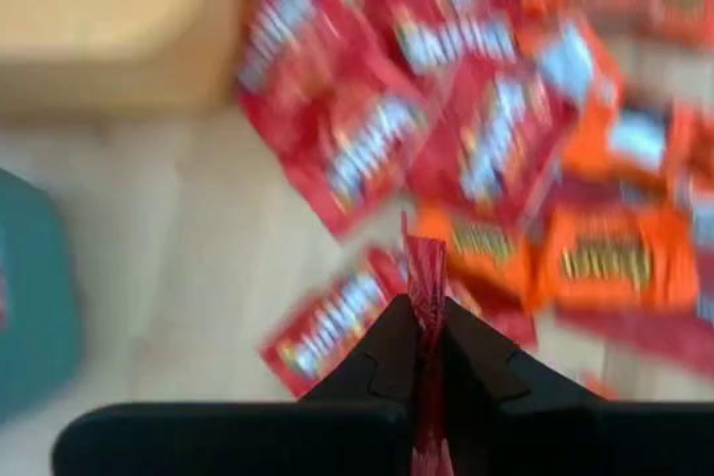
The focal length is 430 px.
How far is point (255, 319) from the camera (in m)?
0.223
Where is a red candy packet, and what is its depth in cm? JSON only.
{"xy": [484, 165], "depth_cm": 21.0}
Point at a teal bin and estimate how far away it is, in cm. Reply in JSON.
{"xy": [20, 304], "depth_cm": 17.6}
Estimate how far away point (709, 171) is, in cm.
21.2
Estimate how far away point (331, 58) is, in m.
0.223
